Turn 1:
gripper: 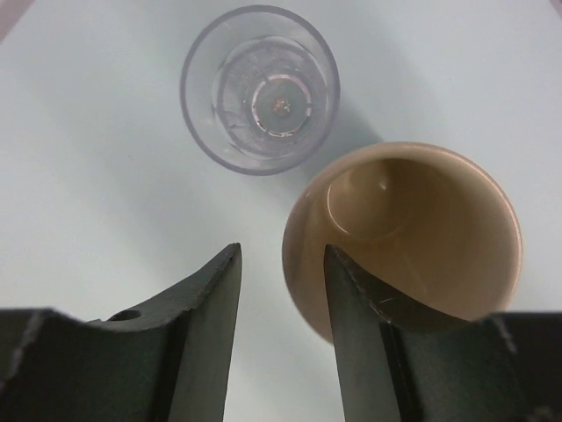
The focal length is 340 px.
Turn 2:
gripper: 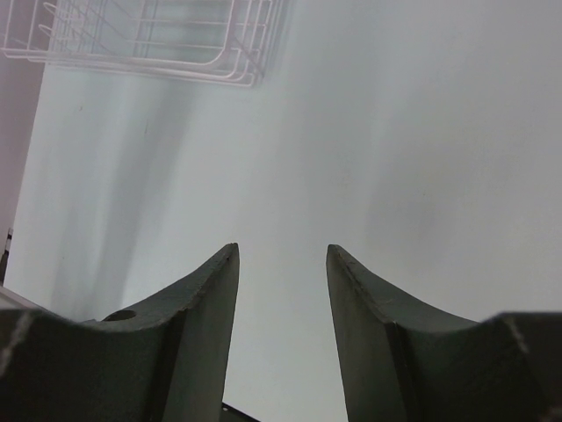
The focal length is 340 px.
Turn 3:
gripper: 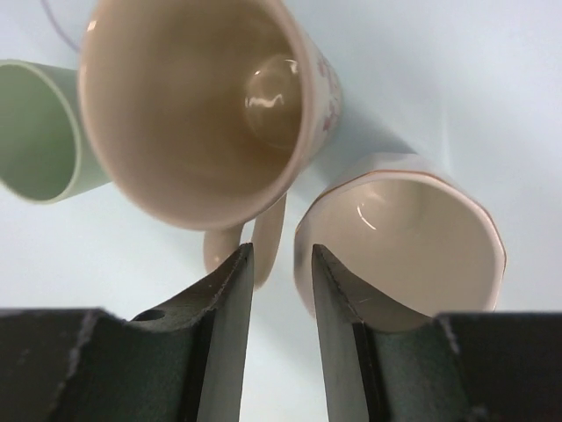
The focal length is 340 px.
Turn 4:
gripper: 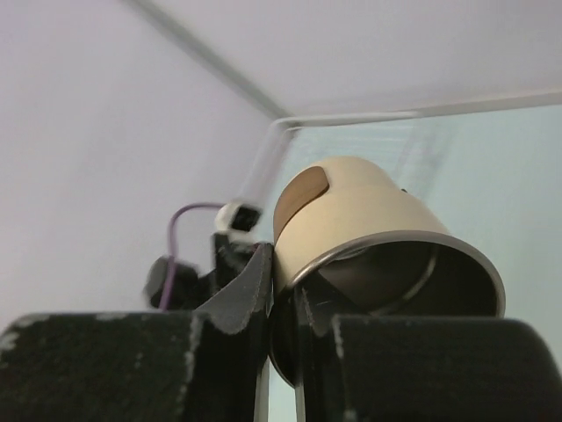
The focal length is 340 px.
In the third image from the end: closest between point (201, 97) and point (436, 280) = Point (436, 280)
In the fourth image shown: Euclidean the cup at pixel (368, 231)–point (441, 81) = 61.0 cm
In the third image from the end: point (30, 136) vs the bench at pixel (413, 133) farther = Point (30, 136)
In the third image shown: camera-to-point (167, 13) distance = 13.5 cm
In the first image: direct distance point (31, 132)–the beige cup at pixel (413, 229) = 31.7 cm
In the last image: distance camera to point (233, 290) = 9.4 cm
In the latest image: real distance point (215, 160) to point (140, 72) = 26.6 cm
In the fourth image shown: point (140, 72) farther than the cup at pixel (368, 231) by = 67.1 cm
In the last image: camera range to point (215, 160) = 90.6 cm
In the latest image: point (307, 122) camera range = 93.3 cm
